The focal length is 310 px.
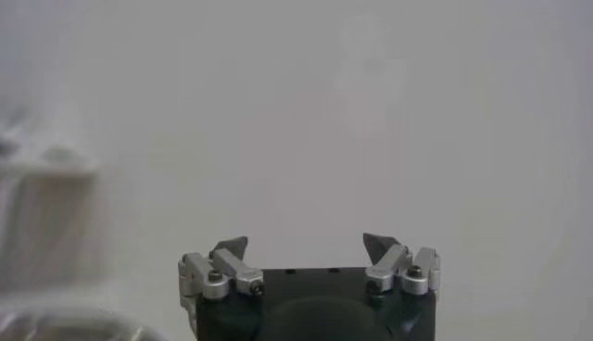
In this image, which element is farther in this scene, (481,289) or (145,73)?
(145,73)

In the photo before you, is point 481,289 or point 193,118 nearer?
point 481,289

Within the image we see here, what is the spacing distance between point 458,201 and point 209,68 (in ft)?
1.249

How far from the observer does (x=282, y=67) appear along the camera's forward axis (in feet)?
1.428

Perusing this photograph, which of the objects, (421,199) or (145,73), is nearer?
(421,199)

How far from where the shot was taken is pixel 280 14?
1.454 feet

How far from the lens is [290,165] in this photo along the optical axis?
426 mm

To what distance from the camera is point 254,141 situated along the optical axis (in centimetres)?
43.3

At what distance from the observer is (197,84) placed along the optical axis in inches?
17.38

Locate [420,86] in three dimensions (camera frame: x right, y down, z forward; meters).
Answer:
(0.161, -0.117, 0.410)

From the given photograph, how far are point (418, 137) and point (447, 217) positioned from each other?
0.356ft

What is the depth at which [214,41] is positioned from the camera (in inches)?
17.45

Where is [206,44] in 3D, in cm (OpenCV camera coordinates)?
(-13.6, -18.7, 44.4)

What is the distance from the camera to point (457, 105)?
15.32 inches

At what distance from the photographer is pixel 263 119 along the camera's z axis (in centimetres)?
43.3

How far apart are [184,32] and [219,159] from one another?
0.194m

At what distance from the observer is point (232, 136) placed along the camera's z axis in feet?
1.429

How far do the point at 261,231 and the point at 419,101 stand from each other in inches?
10.87

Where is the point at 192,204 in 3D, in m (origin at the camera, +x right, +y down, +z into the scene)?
(-0.153, 0.043, 0.436)

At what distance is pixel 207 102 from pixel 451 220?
0.364 meters

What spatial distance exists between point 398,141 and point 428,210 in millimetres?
99
